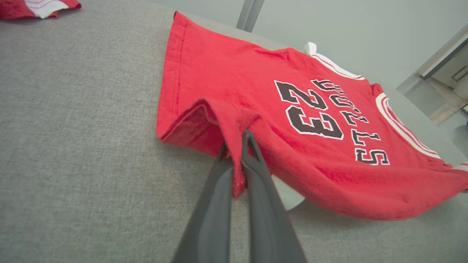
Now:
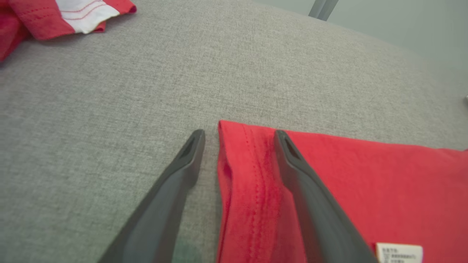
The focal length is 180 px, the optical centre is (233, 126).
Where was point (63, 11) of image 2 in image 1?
[26, 1]
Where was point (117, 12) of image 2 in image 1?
[67, 6]
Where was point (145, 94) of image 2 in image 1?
[88, 52]
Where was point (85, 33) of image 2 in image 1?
[42, 17]
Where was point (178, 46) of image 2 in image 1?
[113, 29]
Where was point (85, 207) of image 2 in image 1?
[50, 99]
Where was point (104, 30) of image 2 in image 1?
[56, 17]
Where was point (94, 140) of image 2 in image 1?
[54, 71]
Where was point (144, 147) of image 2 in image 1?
[88, 76]
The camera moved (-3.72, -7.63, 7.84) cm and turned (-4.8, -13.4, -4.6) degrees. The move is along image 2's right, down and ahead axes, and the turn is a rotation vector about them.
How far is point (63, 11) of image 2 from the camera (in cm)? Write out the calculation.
Match in image 1: (26, 1)
Lens distortion: too large to triangulate
Depth: about 11.7 cm
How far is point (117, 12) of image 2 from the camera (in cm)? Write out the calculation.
Match in image 1: (67, 6)
Lens distortion: too large to triangulate
Depth: about 13.8 cm
